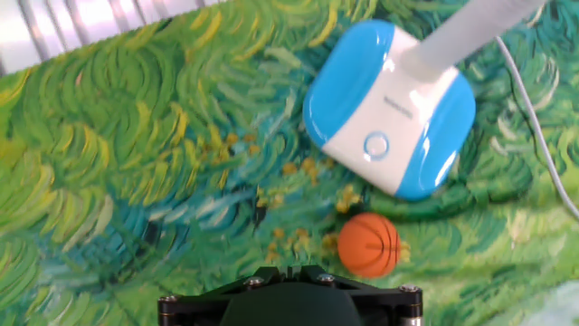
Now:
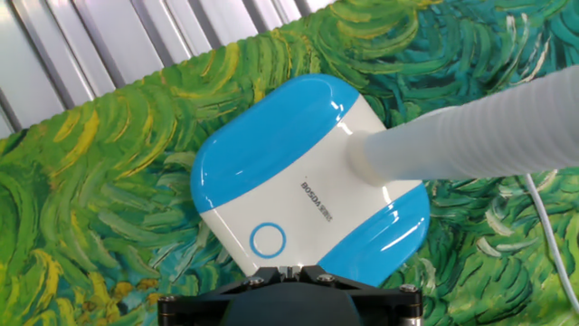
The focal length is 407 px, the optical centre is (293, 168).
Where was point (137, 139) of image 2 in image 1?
[246, 33]
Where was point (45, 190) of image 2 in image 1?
[181, 61]
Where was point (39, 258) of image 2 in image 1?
[173, 108]
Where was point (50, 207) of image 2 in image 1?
[184, 74]
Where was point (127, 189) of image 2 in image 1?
[237, 68]
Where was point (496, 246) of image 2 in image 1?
[504, 146]
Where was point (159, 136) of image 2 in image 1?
[261, 34]
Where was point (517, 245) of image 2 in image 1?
[520, 148]
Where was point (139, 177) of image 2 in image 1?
[246, 61]
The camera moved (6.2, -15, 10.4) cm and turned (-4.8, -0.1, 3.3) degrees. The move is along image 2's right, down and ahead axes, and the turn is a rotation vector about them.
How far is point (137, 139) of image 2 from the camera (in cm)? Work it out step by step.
In image 1: (246, 33)
Lens distortion: small
With the camera's turn undone = (246, 33) rotated by (4.8, 0.1, -3.3) degrees = (236, -3)
Disparity in y = -3 - 139 = -142 px
Pixels from centre = -3 - 168 = -171 px
Depth = (focal length * move down - pixels from centre * move ahead) / disparity = (407 * (-15) - (-171) * 10.4) / (-142) = (-6105 - (-1778.4)) / (-142) = -4326.6 / (-142) = 30.5 cm
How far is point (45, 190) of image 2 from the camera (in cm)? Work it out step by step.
In image 1: (181, 61)
Lens distortion: small
With the camera's turn undone = (181, 61) rotated by (4.8, 0.1, -3.3) degrees = (172, 31)
Disparity in y = 31 - 190 = -159 px
Pixels from centre = 31 - 168 = -137 px
Depth = (focal length * move down - pixels from centre * move ahead) / disparity = (407 * (-15) - (-137) * 10.4) / (-159) = (-6105 - (-1424.8)) / (-159) = -4680.2 / (-159) = 29.4 cm
